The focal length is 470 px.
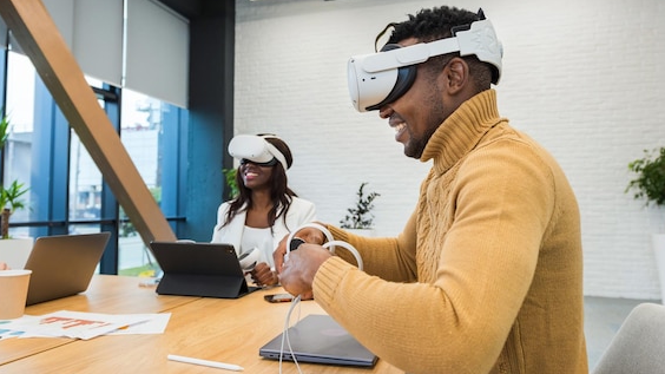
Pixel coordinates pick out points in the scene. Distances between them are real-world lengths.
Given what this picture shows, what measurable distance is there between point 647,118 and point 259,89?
449 centimetres

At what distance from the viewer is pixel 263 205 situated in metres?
2.80

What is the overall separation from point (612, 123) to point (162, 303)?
505cm

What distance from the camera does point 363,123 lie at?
19.2ft

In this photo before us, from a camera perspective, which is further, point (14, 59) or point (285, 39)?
point (285, 39)

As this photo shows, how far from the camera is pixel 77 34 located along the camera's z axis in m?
4.58

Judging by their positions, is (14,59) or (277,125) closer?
(14,59)

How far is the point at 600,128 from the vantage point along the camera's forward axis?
5041 millimetres

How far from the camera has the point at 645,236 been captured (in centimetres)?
489

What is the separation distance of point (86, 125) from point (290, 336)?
2862 millimetres

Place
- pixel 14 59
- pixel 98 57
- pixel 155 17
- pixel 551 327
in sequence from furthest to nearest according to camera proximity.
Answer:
pixel 155 17 > pixel 98 57 > pixel 14 59 > pixel 551 327

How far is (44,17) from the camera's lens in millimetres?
3210

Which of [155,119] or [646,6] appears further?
[155,119]

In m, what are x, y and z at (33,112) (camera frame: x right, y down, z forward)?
(-2.75, -0.68, 4.34)

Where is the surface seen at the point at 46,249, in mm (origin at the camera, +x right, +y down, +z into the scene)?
(-873, 191, 1435)

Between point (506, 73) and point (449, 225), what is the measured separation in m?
5.00

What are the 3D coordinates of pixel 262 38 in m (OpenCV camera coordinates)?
(-0.94, -1.98, 6.33)

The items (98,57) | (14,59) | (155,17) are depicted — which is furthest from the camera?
(155,17)

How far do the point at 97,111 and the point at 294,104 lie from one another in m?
3.00

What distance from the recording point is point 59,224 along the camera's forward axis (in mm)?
4520

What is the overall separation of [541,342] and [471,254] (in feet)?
0.99

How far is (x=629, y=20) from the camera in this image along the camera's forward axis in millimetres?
5006

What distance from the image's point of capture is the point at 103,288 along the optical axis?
1806 mm
